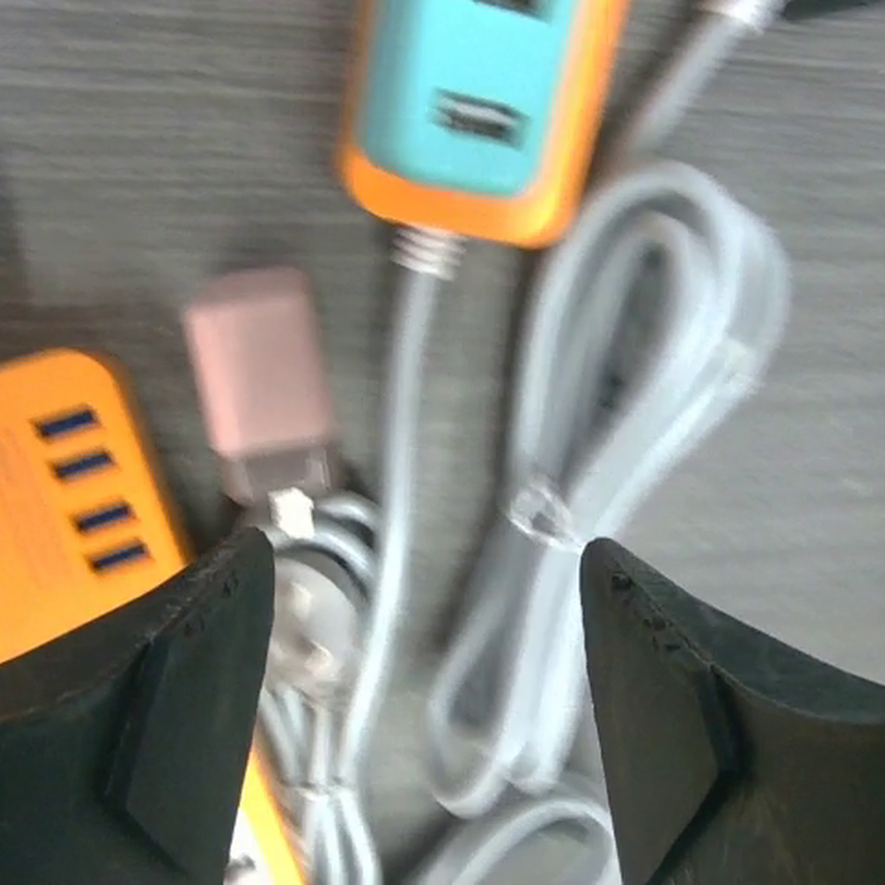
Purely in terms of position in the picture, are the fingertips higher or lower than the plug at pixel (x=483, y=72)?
The fingertips are lower in the picture.
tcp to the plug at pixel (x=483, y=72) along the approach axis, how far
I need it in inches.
Roughly 2.0 inches ahead of the tips.
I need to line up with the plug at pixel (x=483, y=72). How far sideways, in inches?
Probably 0.4 inches to the right.
